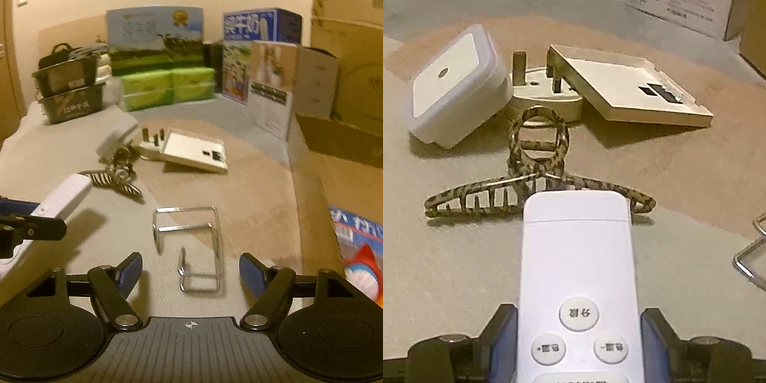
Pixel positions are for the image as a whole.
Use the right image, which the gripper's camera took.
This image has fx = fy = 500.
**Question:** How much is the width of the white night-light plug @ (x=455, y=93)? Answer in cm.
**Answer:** The white night-light plug @ (x=455, y=93) measures 6.6cm across.

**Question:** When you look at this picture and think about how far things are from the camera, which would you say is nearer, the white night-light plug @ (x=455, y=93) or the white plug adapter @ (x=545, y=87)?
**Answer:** Depth-wise, of the white night-light plug @ (x=455, y=93) and the white plug adapter @ (x=545, y=87), the nearer is the white night-light plug.

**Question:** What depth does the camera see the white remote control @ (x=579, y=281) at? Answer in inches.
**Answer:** The camera is separated from the white remote control @ (x=579, y=281) by 6.1in.

